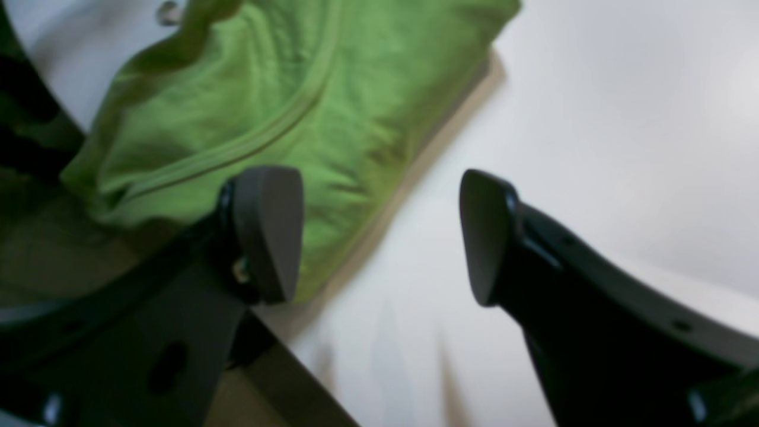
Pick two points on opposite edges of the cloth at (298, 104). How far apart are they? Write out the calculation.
Real span ≈ 15.3 cm
Opposite edges: (181, 23), (402, 176)
Span in the image = √((402 - 181)² + (176 - 23)²) = 269 px
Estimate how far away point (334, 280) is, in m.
0.197
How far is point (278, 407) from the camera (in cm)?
90.2
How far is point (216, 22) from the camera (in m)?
0.184
